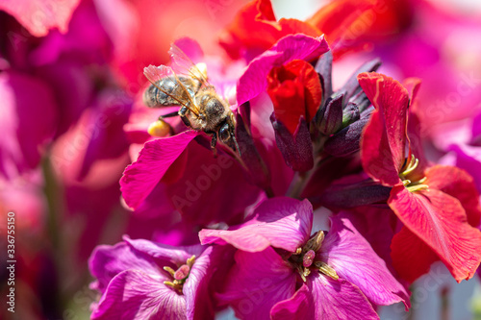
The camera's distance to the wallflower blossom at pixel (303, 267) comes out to 89 mm.
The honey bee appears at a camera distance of 95 mm.
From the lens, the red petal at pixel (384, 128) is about 86 mm away.
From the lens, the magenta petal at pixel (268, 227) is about 87 mm away.
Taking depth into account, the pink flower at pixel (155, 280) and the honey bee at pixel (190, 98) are 23 mm apart.
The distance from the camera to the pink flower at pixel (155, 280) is 92 mm.
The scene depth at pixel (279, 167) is 102 mm.
